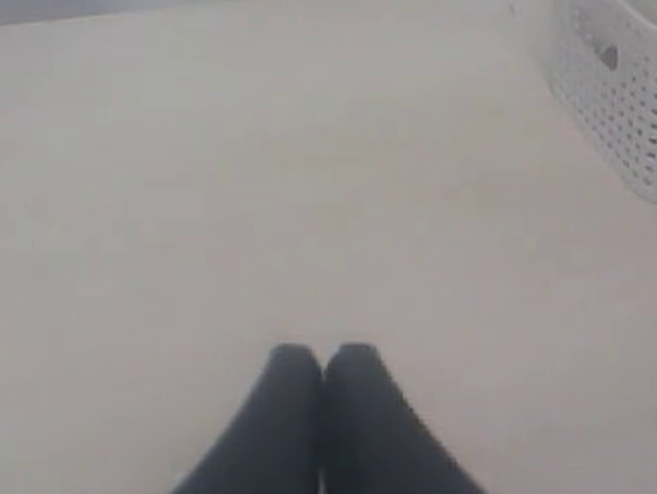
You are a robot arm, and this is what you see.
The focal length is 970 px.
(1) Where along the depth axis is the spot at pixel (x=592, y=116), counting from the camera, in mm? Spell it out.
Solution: five hundred twenty-two millimetres
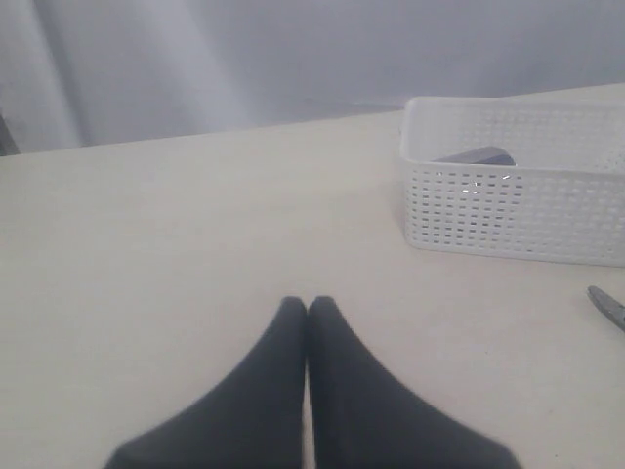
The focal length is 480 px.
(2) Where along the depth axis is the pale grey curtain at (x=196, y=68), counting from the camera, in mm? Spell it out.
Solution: six hundred ninety-six millimetres
